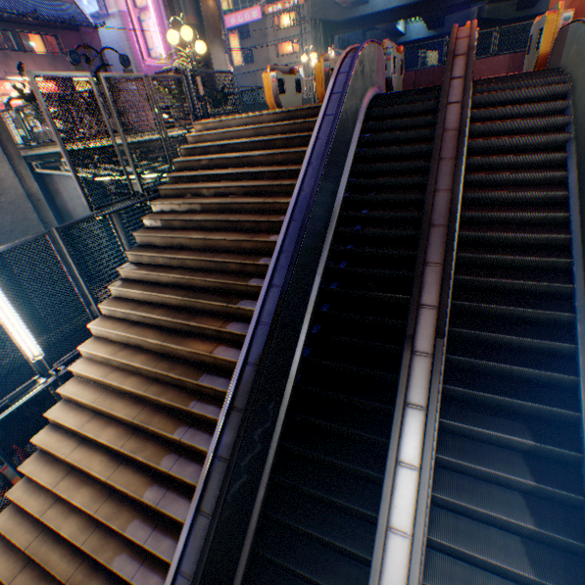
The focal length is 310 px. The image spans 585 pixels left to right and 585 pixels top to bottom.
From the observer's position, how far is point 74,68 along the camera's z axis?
42.9 ft

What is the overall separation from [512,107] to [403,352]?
516 centimetres

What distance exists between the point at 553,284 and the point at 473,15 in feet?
203

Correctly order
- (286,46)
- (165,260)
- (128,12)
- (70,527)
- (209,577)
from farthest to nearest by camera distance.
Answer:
(286,46) → (128,12) → (165,260) → (70,527) → (209,577)

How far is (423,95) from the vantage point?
640 cm

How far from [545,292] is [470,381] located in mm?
1633

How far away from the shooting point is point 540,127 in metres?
5.23

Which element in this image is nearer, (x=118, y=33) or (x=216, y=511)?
(x=216, y=511)

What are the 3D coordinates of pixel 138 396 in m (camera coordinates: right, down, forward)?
(-2.65, 1.79, 5.39)

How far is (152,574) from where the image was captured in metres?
4.07

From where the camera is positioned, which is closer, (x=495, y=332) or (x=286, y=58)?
(x=495, y=332)

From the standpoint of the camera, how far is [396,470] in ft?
10.0

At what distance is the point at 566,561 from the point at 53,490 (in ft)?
23.1

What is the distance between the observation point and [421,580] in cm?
330

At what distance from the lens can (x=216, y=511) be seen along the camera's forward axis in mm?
3350

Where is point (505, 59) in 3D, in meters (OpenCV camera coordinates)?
(10.91, -11.97, 16.10)

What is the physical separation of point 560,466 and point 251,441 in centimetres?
351

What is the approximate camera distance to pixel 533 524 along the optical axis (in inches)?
129

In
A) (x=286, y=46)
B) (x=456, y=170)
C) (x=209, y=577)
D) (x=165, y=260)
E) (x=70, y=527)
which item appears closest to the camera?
(x=209, y=577)

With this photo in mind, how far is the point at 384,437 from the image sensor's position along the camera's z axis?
13.4 feet

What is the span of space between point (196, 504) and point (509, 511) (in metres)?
3.42

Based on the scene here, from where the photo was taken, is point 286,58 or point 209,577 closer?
point 209,577

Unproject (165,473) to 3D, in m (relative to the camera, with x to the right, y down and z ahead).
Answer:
(-1.88, 2.68, 4.63)
